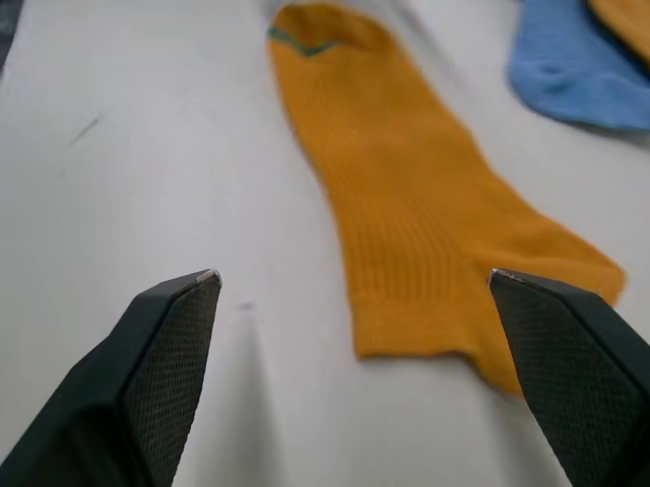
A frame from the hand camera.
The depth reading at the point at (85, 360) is 6.2 centimetres.
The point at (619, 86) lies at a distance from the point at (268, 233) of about 19.3 centimetres.
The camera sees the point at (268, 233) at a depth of 15.0 centimetres.
